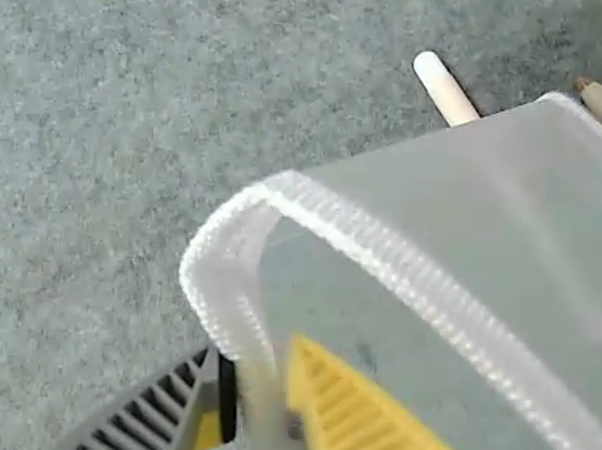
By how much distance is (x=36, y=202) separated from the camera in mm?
334

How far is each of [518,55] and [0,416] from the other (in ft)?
0.967

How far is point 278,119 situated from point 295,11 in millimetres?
51

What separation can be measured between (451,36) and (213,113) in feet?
0.368

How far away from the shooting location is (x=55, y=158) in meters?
0.334

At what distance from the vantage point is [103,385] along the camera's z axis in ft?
1.041

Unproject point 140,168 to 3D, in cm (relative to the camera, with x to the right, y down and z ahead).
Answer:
(-7.8, -2.7, 32.5)

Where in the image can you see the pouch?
(516,275)

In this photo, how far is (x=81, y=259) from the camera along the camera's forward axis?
0.326 metres

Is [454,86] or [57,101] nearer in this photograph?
[454,86]

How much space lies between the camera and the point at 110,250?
324mm

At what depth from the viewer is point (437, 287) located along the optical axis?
92 millimetres

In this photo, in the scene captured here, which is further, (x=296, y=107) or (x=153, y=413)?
(x=296, y=107)

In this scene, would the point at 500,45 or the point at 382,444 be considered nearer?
the point at 382,444

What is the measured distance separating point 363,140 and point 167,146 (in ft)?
0.308

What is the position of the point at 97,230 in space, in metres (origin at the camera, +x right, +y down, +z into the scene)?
(-0.100, 0.003, 0.326)

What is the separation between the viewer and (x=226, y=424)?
0.103 meters

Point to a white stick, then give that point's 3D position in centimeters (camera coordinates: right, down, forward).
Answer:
(448, 89), at (6.3, -5.8, 29.7)

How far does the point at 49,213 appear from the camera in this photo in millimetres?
332
